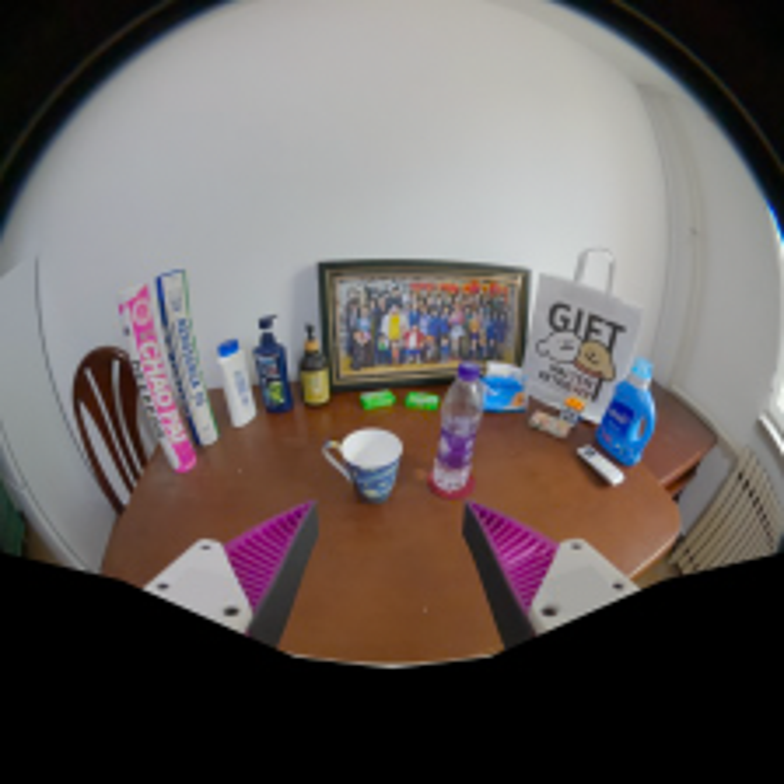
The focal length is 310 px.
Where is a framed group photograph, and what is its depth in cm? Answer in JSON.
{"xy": [383, 323], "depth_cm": 79.3}
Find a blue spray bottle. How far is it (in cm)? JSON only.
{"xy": [271, 355], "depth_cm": 65.0}
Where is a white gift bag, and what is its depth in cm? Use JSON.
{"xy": [582, 337], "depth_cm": 66.2}
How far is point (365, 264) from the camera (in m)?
0.71
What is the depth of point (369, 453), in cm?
51.0
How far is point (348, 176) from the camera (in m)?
0.64
